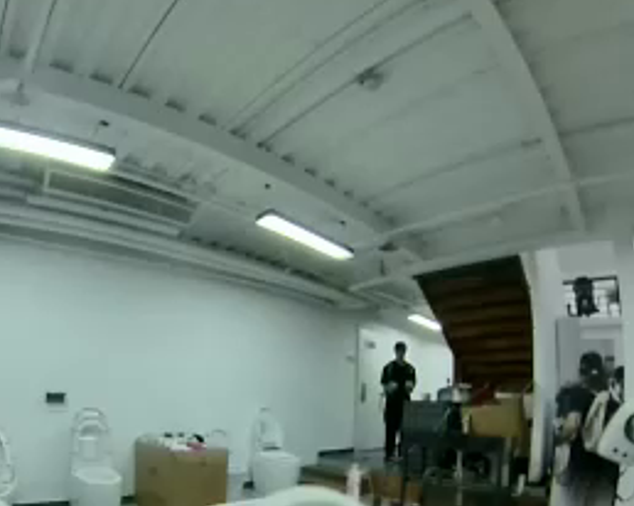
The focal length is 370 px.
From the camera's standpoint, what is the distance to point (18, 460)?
2.133 m

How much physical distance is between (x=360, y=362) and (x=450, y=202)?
3.373 metres

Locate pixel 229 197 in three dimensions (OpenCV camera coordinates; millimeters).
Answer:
(-794, -545, 3613)

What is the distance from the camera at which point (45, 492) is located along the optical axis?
219.0cm

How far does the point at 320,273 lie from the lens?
17.992 ft

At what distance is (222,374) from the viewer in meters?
4.130

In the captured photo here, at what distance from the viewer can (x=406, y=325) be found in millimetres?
7553

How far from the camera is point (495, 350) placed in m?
5.423

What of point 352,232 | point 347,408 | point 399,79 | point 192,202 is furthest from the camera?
point 347,408

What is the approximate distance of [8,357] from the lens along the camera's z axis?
7.968 feet

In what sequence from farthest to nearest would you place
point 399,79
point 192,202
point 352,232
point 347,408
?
point 347,408, point 352,232, point 192,202, point 399,79

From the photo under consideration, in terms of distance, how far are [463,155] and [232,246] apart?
269.2 centimetres

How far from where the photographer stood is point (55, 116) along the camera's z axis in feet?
7.358

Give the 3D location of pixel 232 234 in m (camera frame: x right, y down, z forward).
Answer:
(-0.944, -0.236, 4.336)

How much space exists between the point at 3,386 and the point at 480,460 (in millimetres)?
5080

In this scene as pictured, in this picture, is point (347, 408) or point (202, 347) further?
point (347, 408)

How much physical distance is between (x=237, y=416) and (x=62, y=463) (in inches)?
85.73

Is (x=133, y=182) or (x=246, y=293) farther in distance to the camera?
(x=246, y=293)

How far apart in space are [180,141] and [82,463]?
2753mm

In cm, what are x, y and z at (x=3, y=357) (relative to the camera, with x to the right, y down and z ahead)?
(-269.9, 72.0, 239.9)

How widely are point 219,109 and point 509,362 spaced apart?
495.0 centimetres

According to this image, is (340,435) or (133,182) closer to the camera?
(133,182)

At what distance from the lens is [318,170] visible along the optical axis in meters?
3.386
